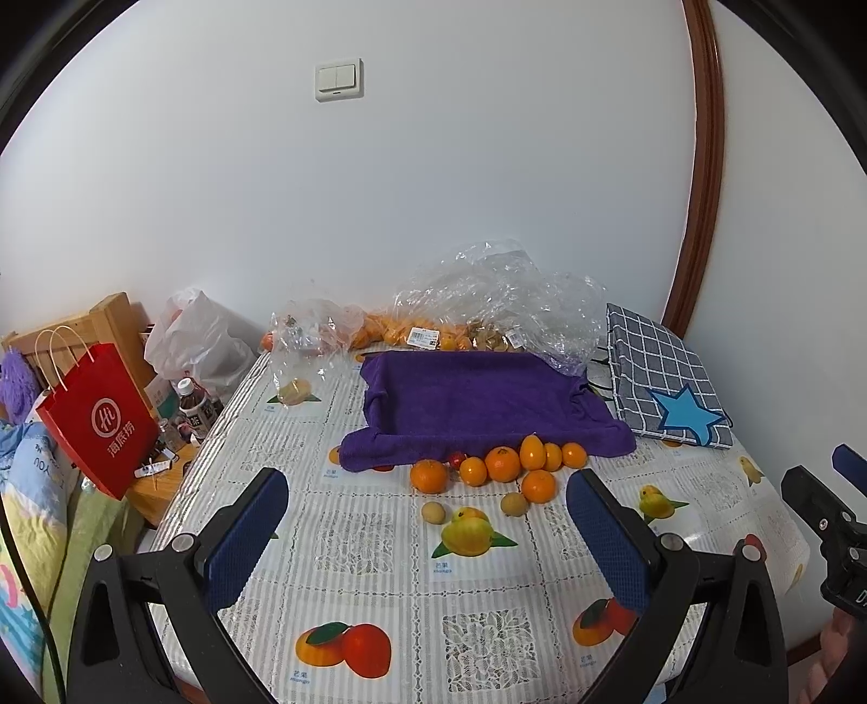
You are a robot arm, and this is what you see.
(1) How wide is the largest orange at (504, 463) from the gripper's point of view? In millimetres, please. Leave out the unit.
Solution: 39
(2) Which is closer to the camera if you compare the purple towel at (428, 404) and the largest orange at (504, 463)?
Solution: largest orange
